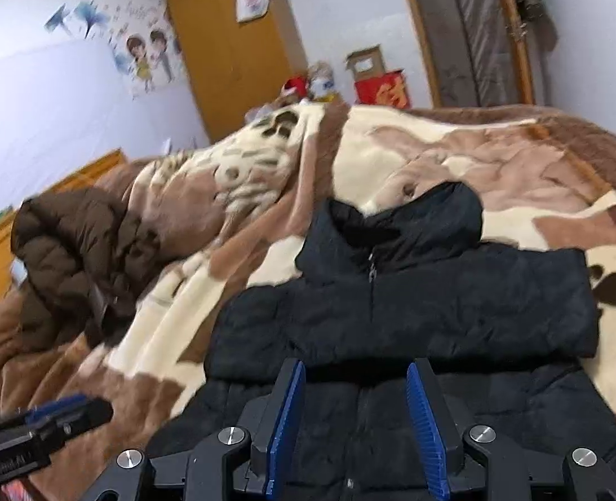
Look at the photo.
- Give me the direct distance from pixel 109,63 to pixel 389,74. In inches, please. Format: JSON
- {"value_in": 79.6}
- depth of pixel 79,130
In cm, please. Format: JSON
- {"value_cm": 147.8}
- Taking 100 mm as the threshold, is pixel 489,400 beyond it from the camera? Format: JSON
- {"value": true}
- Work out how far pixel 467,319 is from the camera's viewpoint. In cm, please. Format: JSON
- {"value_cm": 32.0}
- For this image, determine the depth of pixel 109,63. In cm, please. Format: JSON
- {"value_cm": 165.2}
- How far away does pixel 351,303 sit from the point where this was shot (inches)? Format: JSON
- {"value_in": 16.1}
